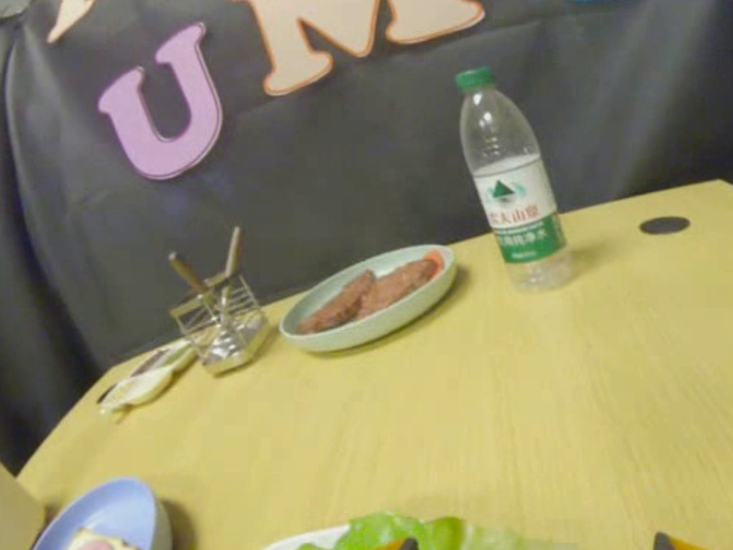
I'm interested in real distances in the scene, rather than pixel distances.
d(pixel (417, 187), pixel (465, 286)) ... 328 millimetres
lens-to-pixel (584, 122) distance ... 662 millimetres
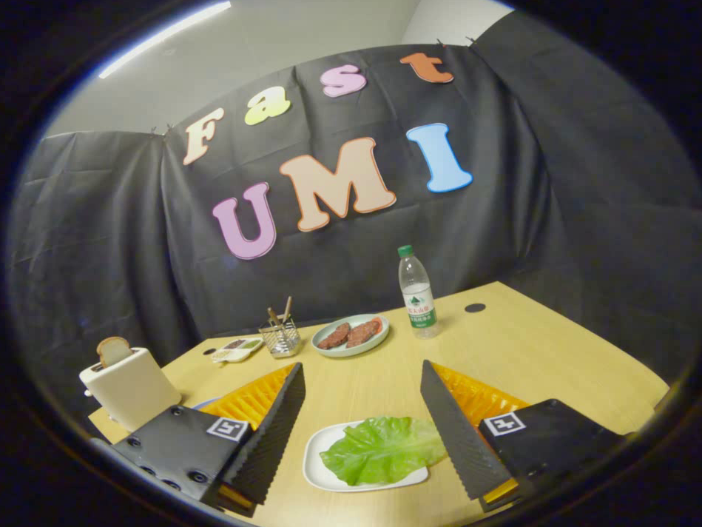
d(pixel (508, 174), pixel (257, 172)) ... 1001 millimetres
lens-to-pixel (232, 223) distance ... 971 millimetres
